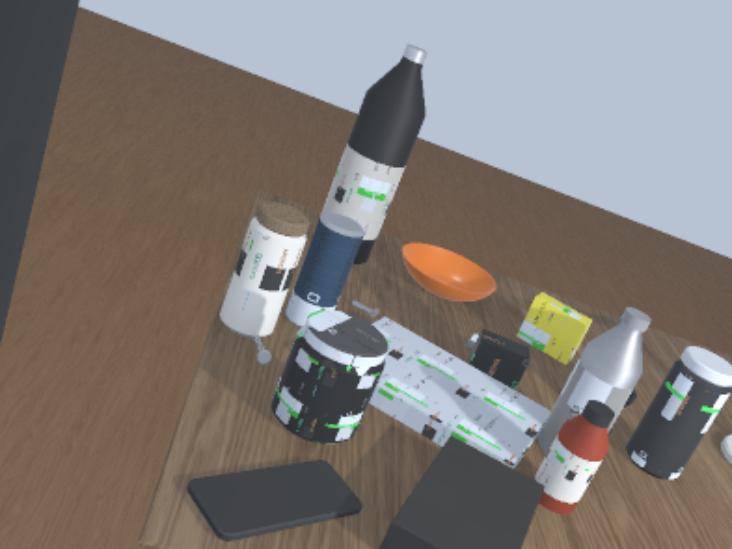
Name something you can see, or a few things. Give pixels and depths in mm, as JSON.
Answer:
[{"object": "jar", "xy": [680, 412], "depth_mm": 961}, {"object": "bottle", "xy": [574, 458], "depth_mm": 830}, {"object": "bowl", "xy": [447, 272], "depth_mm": 1342}]

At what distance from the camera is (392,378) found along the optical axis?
93.7 centimetres

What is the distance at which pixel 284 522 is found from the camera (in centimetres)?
69.1

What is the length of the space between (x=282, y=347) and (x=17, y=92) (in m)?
0.503

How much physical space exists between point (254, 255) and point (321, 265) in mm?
95

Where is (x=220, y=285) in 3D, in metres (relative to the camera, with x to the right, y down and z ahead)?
(-0.438, 0.035, 2.669)

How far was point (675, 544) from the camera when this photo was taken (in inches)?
34.55

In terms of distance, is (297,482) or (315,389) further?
(315,389)

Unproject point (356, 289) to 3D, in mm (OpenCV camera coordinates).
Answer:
(-12, 21, 1182)

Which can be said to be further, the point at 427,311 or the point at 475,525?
the point at 427,311

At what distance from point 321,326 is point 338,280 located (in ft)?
0.643

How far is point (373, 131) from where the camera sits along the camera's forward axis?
1.185 m

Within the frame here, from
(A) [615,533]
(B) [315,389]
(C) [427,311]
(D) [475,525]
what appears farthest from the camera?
(C) [427,311]

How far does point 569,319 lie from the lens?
46.97 inches

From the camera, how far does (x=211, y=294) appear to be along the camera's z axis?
259.3 centimetres

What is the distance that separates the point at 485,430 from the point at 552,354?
0.343 meters

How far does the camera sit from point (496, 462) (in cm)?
83.4

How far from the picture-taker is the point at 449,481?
777 millimetres
